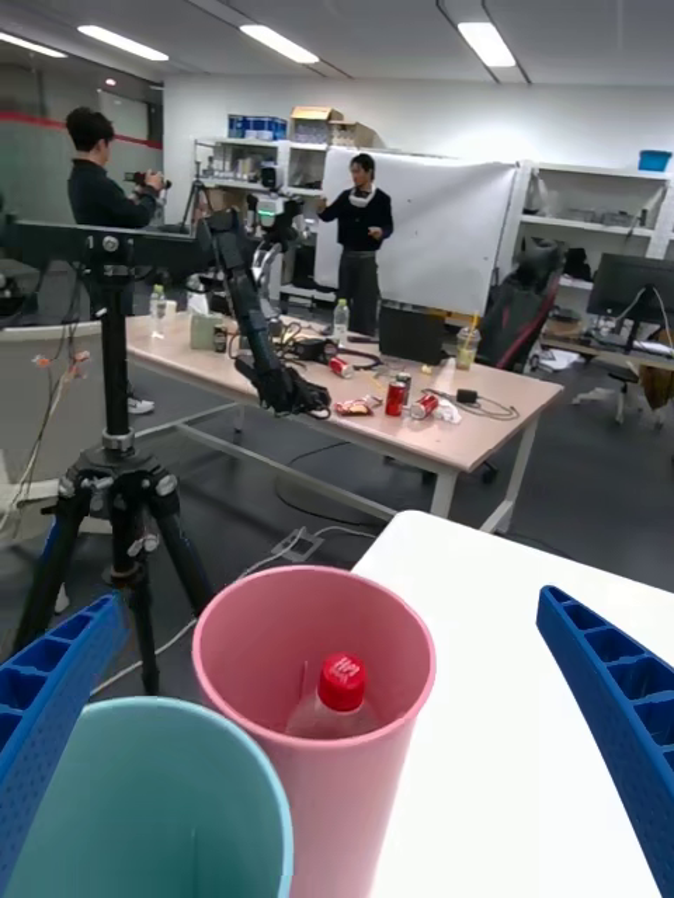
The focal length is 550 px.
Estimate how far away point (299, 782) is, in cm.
31.4
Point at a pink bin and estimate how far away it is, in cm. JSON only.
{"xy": [253, 653], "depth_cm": 44.3}
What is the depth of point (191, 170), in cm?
760.0
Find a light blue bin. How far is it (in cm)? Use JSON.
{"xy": [127, 796], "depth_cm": 32.3}
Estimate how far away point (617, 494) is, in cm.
305.2
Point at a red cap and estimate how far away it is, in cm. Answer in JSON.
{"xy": [340, 681], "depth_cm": 35.6}
